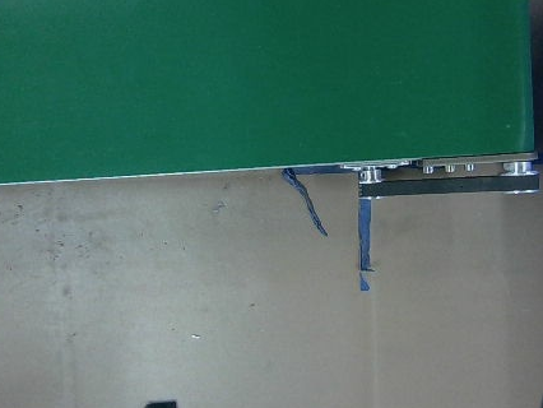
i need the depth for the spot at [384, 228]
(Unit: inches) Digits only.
18.7
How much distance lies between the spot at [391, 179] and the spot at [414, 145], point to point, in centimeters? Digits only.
3.2
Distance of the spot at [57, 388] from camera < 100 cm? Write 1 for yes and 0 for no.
1
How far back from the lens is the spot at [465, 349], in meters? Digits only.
0.477
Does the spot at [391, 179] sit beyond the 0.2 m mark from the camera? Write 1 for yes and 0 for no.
1
